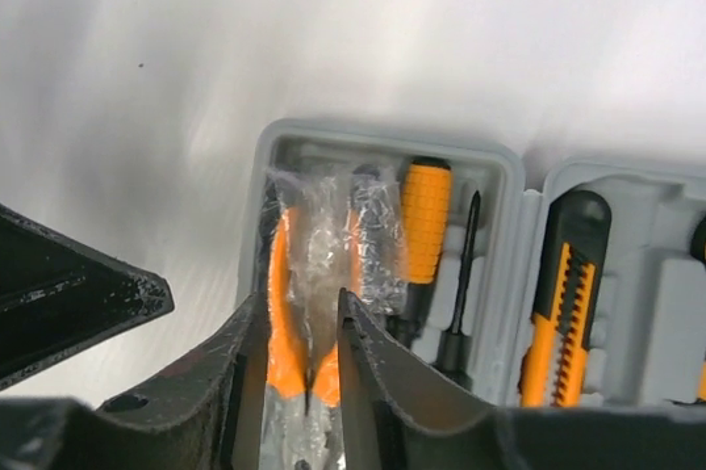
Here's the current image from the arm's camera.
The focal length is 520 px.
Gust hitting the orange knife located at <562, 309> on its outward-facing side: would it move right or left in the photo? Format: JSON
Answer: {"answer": "left"}
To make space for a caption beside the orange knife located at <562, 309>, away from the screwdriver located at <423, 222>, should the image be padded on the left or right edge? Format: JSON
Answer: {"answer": "right"}
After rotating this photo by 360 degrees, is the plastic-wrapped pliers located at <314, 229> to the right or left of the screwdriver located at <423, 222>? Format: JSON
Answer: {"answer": "left"}
